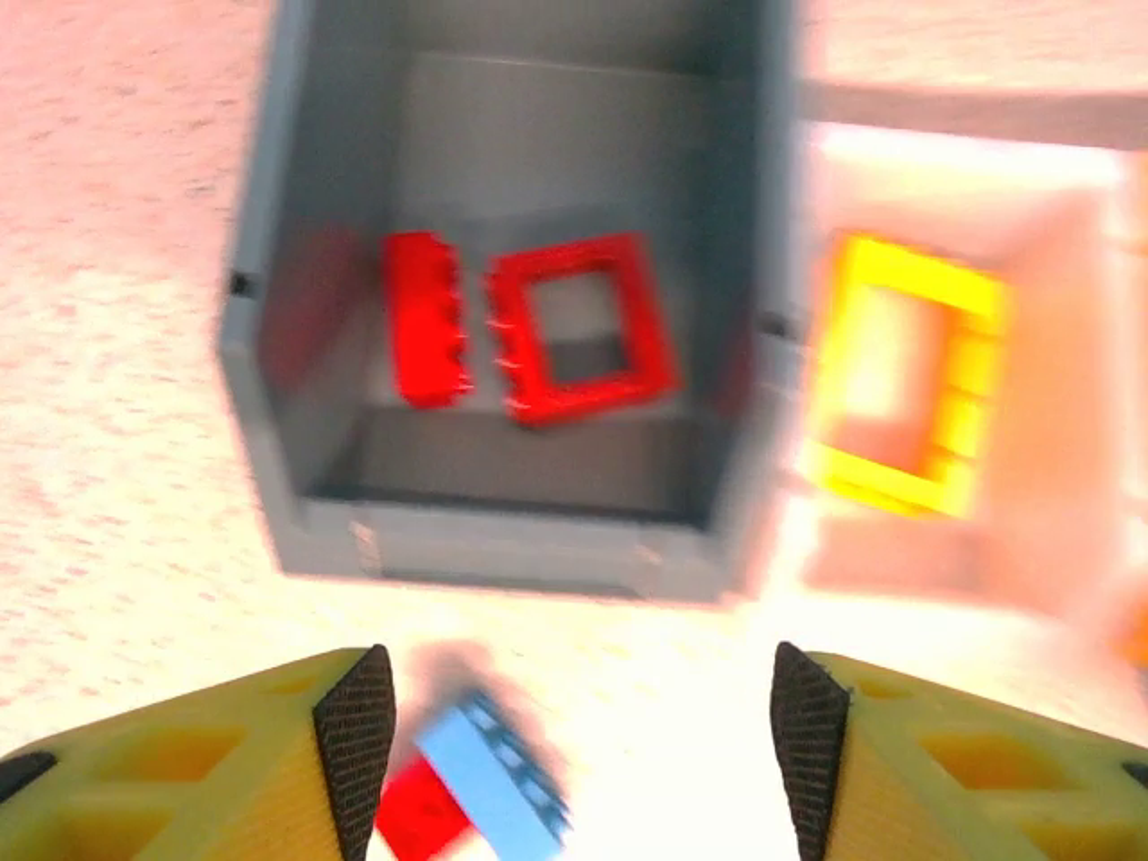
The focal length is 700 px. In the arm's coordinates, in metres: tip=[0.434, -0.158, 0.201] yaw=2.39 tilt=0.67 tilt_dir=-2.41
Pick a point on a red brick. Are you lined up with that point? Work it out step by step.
Red brick: pixel (427, 321)
Going straight down, the gripper lands at: (553, 607)
Gap right in the picture ≈ -0.048 m
Gap up in the picture ≈ 0.106 m
Picture right, in the arm's axes = (cos(yaw), sin(yaw)) = (cos(2.39), sin(2.39)) = (-0.731, 0.683)
Picture up, in the arm's axes = (-sin(yaw), cos(yaw)) = (-0.683, -0.731)
Move = gap right × picture right + gap up × picture up = -0.048 × (-0.731, 0.683) + 0.106 × (-0.683, -0.731) = (-0.037, -0.110) m
Target = tip + move = (0.434, -0.158) + (-0.037, -0.110) = (0.397, -0.268) m
Distance to move = √((-0.037)² + (-0.110)²) = 0.116 m
Lined up (within 0.02 m)? 0.116 ≥ 0.02, so no
